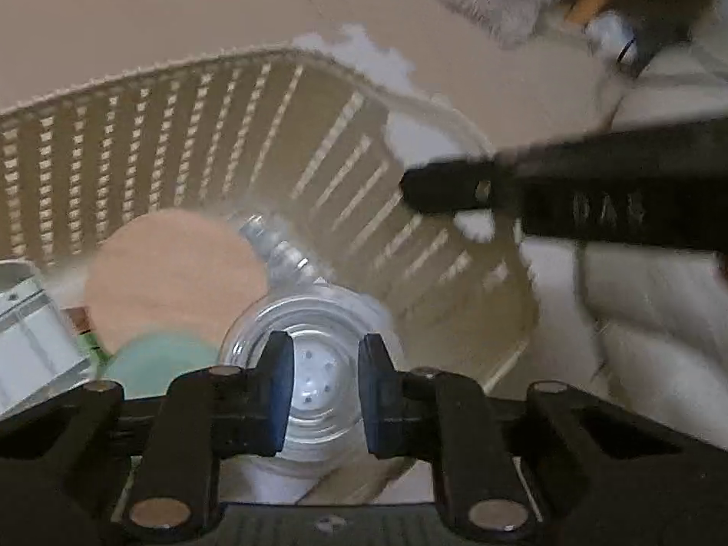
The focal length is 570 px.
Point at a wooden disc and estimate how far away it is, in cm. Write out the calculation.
Location: (170, 271)
Endpoints: (87, 284), (266, 273)
Size in the image = sqrt((266 - 87)^2 + (284 - 273)^2) = 179 px
True size: about 6.6 cm
Distance from the camera = focal length * true size / size in the image = 570 * 6.6 / 179 = 21.0 cm
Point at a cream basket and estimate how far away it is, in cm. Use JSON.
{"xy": [281, 133], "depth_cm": 23.8}
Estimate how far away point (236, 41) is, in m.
0.346
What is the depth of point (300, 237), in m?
0.263
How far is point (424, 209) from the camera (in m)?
0.206
